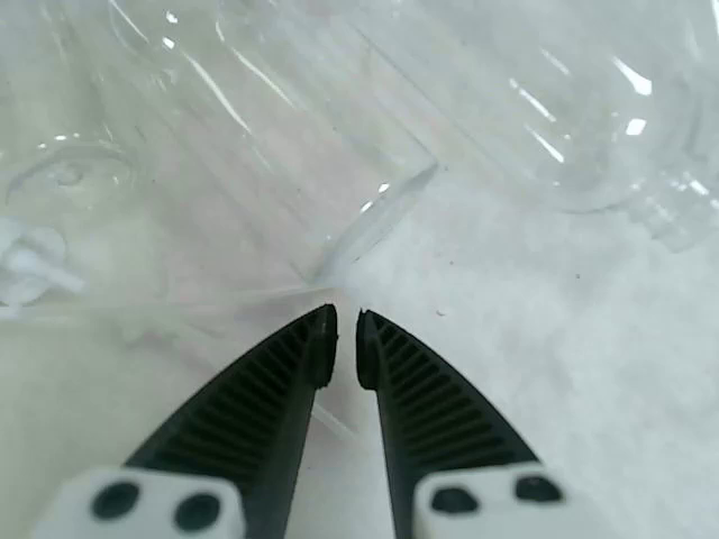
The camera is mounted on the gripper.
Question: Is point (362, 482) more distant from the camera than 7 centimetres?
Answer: Yes.

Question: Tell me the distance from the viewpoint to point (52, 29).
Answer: Point (52, 29) sits about 17.0 centimetres away.

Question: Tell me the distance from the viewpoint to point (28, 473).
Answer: The camera is 15.3 centimetres from point (28, 473).

